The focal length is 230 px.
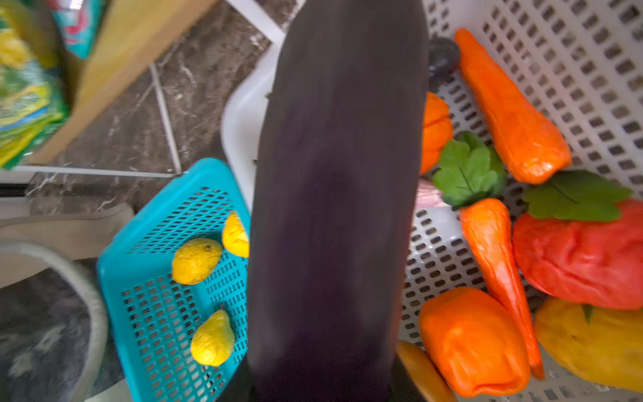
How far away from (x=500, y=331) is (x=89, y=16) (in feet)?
1.169

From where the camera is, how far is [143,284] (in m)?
0.316

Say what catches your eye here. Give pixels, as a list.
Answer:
- eggplant (338, 209)

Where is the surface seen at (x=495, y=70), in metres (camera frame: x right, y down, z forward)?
(0.144, -0.100, 0.185)

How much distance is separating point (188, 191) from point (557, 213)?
307 millimetres

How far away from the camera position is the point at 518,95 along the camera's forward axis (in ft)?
0.581

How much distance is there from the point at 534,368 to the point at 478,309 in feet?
0.257

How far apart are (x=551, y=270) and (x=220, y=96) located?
409 mm

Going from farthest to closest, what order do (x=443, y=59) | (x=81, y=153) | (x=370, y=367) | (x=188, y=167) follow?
(x=81, y=153) → (x=188, y=167) → (x=443, y=59) → (x=370, y=367)

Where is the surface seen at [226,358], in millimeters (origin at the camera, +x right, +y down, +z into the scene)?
(-131, 206, 309)

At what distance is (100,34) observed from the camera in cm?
16.6

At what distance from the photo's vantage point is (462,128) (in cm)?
21.7

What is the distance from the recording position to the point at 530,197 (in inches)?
6.83

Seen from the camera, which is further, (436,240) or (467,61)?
(436,240)

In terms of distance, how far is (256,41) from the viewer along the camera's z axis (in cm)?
31.4

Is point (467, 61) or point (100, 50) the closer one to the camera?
point (100, 50)

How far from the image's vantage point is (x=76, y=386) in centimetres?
23.7

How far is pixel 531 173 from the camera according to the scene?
6.76 inches
